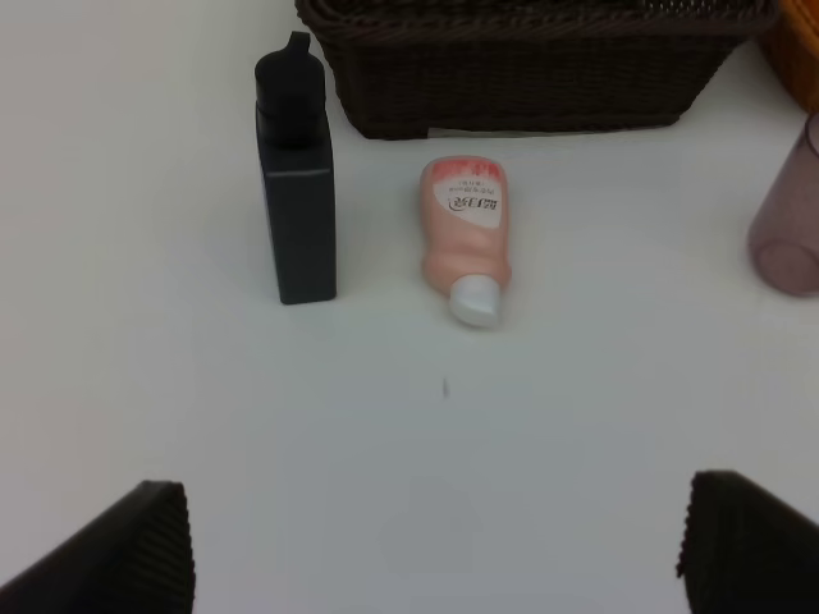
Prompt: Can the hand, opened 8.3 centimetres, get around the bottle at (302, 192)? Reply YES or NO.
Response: YES

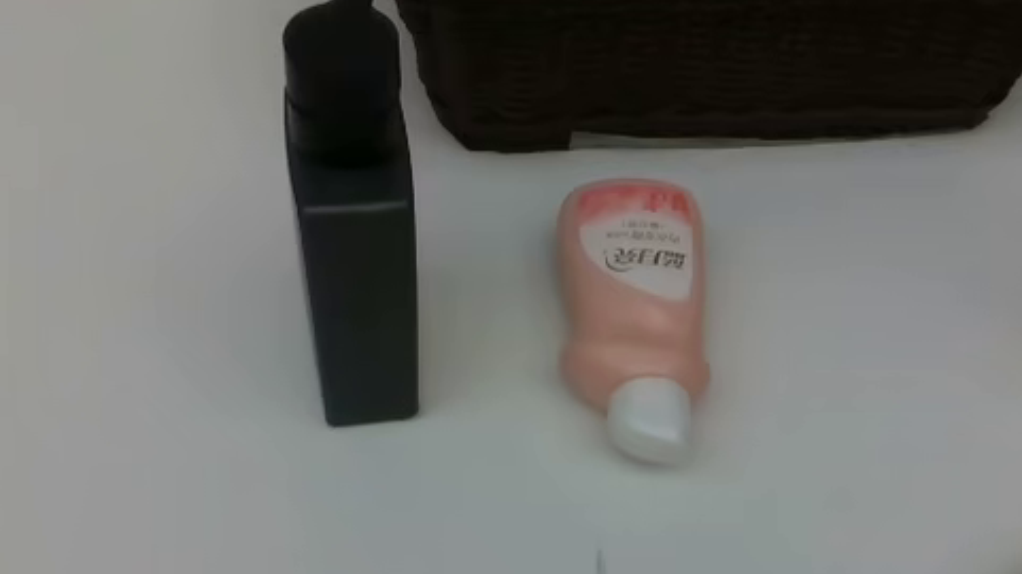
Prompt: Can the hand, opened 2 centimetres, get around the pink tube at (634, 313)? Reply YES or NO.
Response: NO

